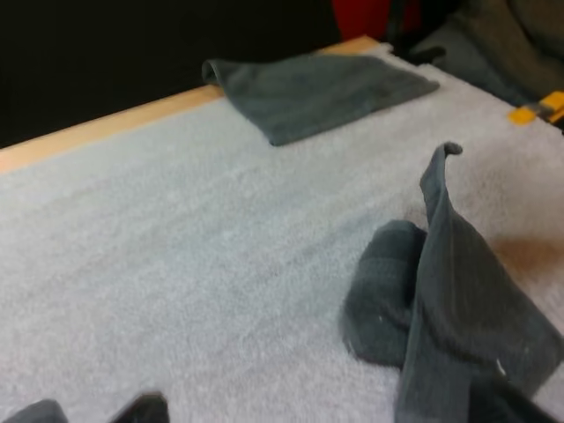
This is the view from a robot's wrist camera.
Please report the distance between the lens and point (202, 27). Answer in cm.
77 cm

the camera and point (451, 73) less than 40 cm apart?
No

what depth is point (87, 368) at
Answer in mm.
414 mm

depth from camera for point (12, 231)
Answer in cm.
52 cm

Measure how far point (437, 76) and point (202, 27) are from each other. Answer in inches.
13 in

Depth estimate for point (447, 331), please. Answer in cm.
41 cm

